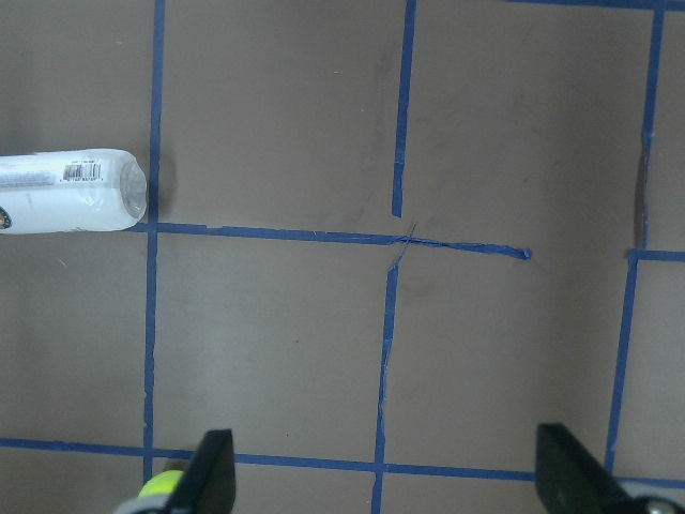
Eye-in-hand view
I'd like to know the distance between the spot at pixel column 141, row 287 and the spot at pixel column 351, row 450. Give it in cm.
27.4cm
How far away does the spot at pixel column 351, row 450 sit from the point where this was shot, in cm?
51.9cm
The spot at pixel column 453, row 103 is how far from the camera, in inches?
19.0in
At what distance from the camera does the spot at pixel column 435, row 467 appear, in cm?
51.9cm
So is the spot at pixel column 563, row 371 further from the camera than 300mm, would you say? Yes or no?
yes
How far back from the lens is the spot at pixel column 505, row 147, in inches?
19.1in
